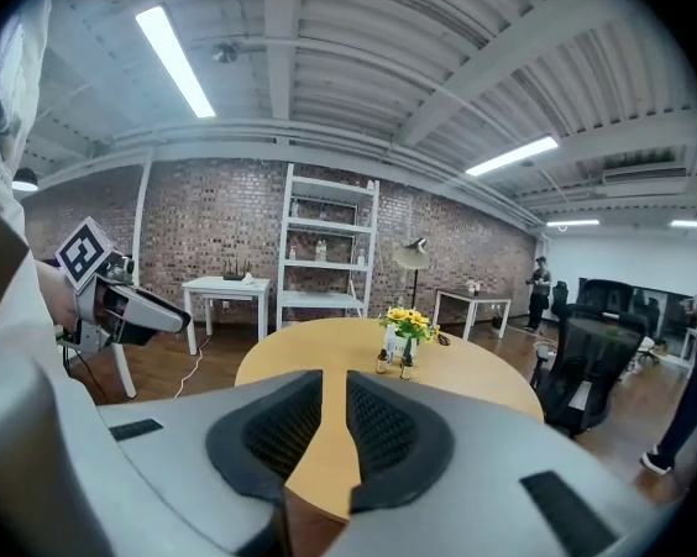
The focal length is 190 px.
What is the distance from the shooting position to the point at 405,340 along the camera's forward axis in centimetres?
66.2

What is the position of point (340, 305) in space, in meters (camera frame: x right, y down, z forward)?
(-0.088, 0.301, 2.041)

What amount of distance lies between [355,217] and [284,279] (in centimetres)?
130.4

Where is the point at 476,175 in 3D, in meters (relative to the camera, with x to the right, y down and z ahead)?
(2.329, -1.837, 2.773)

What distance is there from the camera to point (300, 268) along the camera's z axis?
2469mm

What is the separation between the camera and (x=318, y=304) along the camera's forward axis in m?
1.984

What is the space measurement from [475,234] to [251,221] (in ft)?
13.032

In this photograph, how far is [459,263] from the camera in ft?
10.667

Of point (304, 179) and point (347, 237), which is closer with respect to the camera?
point (304, 179)

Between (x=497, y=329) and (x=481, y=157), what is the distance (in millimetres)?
3057

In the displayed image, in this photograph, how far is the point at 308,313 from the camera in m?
2.540

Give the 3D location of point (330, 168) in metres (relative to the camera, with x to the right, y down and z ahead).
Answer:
(-0.242, -1.578, 2.434)

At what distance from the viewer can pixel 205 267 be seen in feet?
6.887

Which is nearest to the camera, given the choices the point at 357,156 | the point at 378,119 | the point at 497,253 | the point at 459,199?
the point at 378,119

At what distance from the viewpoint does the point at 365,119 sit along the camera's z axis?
204.8cm

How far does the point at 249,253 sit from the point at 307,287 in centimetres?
90.4

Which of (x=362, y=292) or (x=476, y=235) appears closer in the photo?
(x=362, y=292)

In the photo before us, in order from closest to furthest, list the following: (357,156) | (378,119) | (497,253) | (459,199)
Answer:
1. (378,119)
2. (357,156)
3. (459,199)
4. (497,253)

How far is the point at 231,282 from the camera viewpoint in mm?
1799

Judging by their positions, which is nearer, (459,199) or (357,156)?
(357,156)

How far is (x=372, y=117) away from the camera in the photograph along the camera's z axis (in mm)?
2015

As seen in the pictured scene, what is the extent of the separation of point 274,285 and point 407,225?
7.210 feet

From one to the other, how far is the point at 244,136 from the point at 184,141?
3.071 feet
